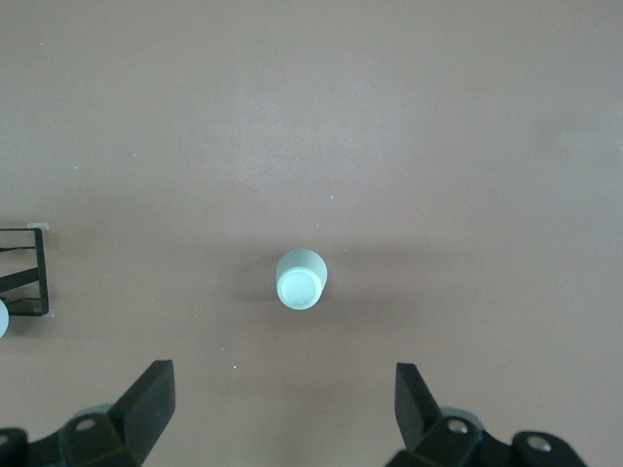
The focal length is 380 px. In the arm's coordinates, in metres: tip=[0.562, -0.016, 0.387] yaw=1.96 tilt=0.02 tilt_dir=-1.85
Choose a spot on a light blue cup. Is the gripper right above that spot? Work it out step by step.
Light blue cup: pixel (302, 268)
Going straight down, the gripper lands at: (307, 248)
Offset right in the image ≈ -0.005 m
Offset up in the image ≈ -0.013 m
Image right, in the arm's axes = (cos(yaw), sin(yaw)) = (cos(1.96), sin(1.96)) = (-0.379, 0.925)
Image up, in the arm's axes = (-sin(yaw), cos(yaw)) = (-0.925, -0.379)
Move = offset right × image right + offset up × image up = -0.005 × (-0.379, 0.925) + (-0.013) × (-0.925, -0.379) = (0.014, 0.000) m
New position = tip + move = (0.562, -0.016) + (0.014, 0.000) = (0.576, -0.016) m
Distance to move = √(0.014² + 0.000²) = 0.014 m
Lined up (within 0.02 m)? 0.014 < 0.02, so yes
